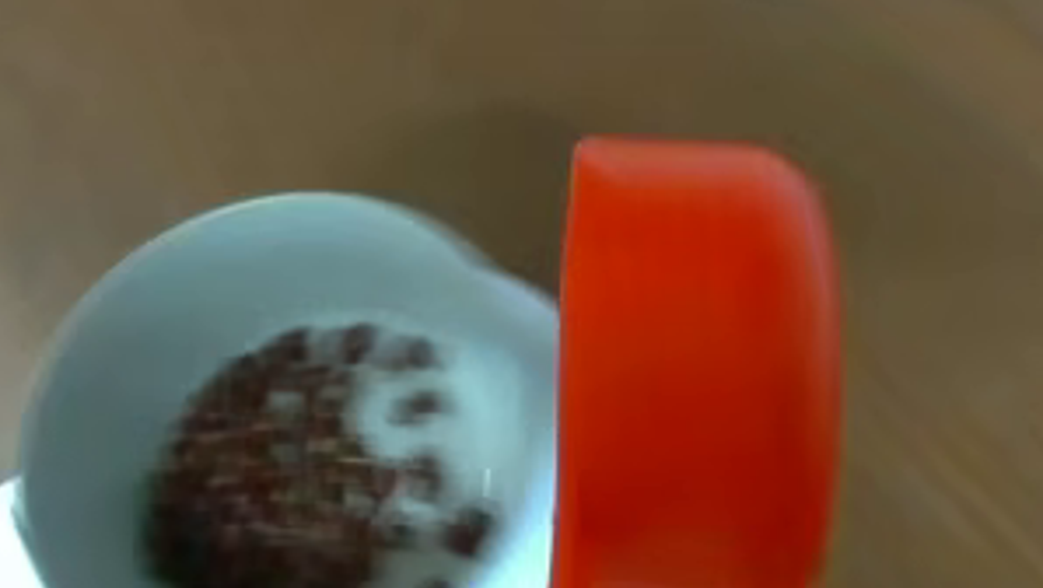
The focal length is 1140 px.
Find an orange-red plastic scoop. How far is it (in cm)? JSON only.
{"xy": [701, 271], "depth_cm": 10.1}
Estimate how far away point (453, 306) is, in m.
0.286
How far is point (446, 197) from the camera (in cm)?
37.3
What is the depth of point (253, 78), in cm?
40.0
